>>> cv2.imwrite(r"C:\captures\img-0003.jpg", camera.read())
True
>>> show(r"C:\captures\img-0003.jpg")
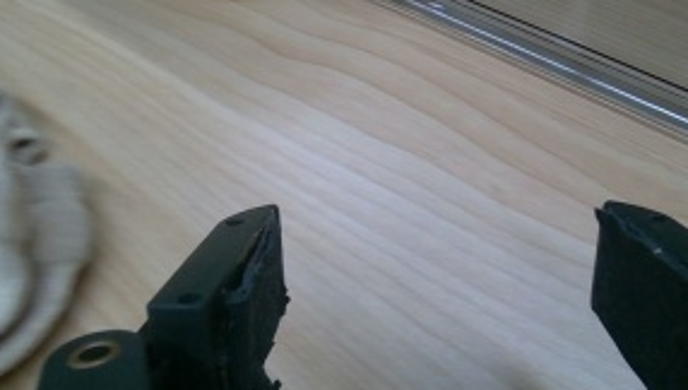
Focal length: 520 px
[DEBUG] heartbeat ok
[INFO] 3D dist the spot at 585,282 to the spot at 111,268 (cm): 12.7
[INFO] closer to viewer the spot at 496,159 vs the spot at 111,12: spot at 496,159
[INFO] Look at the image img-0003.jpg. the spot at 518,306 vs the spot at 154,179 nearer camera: spot at 518,306
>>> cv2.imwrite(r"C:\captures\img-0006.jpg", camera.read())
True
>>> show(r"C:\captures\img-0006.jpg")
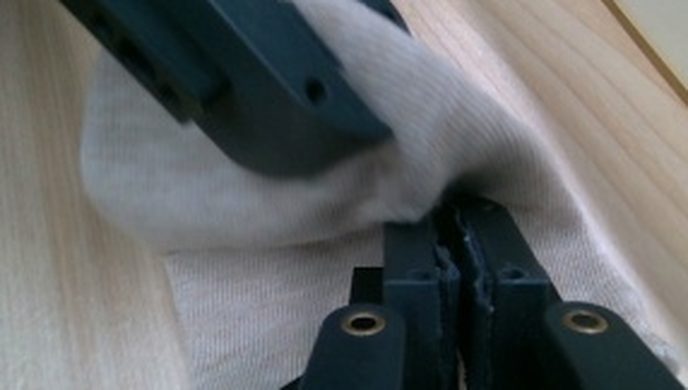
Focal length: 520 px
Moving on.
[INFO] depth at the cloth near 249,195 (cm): 9.6
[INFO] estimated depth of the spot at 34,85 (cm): 14.6
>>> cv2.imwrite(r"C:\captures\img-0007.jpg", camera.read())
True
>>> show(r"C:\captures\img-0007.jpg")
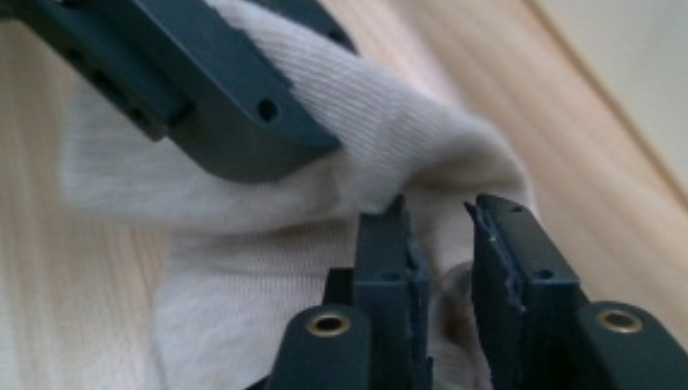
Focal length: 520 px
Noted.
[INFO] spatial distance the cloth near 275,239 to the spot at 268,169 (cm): 3.6
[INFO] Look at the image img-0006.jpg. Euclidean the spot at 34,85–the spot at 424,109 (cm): 11.6
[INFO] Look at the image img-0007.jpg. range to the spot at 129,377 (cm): 11.4
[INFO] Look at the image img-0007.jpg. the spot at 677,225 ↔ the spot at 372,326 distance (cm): 10.3
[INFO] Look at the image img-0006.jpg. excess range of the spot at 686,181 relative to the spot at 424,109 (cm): 4.2
